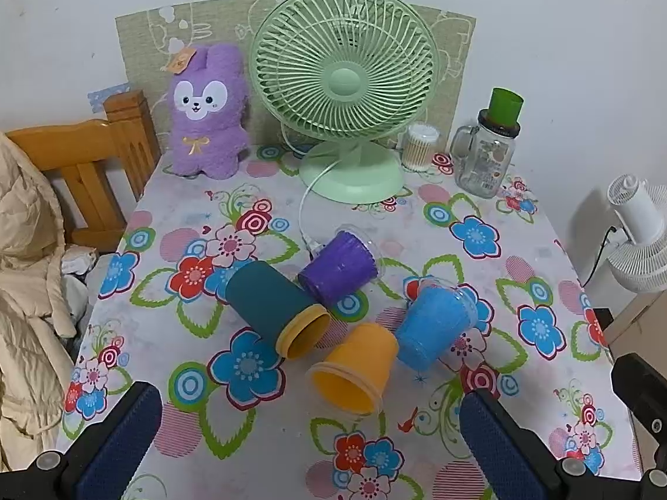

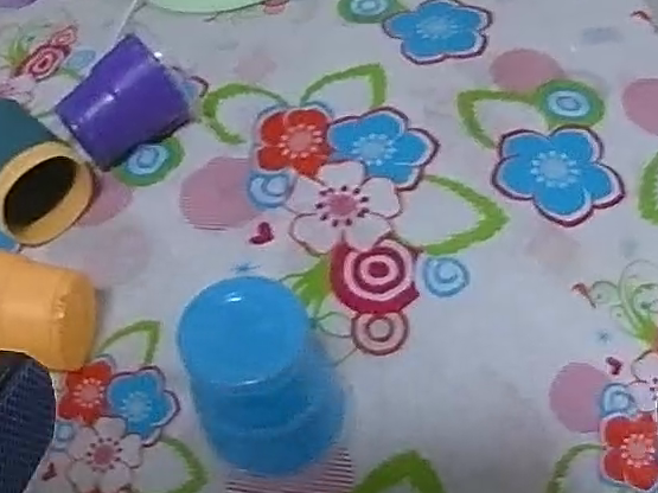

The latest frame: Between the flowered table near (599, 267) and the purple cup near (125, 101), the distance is 30.5 cm.
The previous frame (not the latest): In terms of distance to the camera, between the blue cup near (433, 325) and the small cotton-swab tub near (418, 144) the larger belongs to the small cotton-swab tub.
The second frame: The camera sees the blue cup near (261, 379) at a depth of 26.4 cm.
